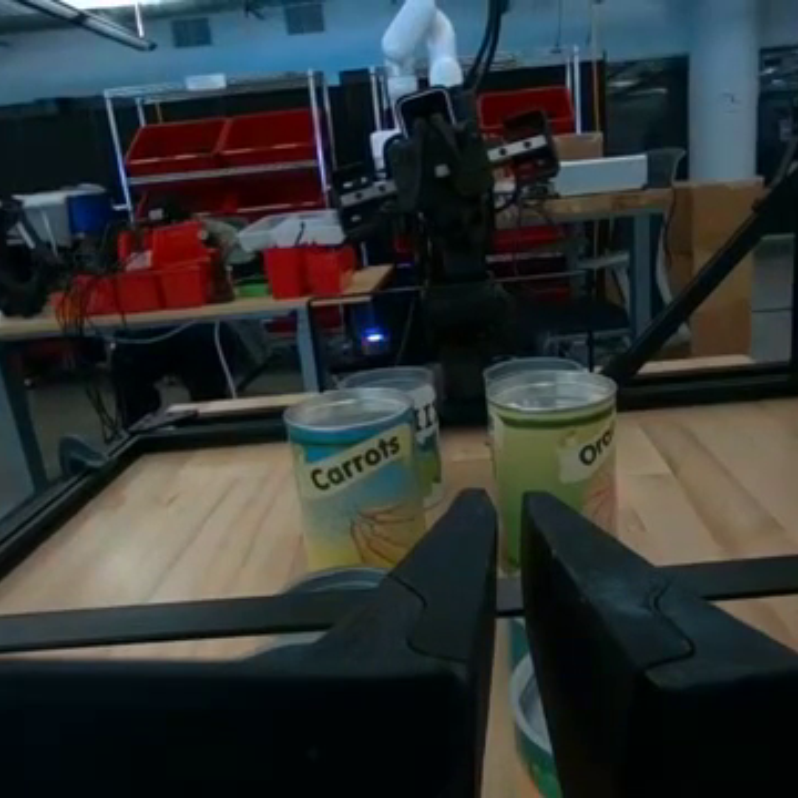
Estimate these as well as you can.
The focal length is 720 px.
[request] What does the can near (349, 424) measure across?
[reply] Best guess: 2.3in.
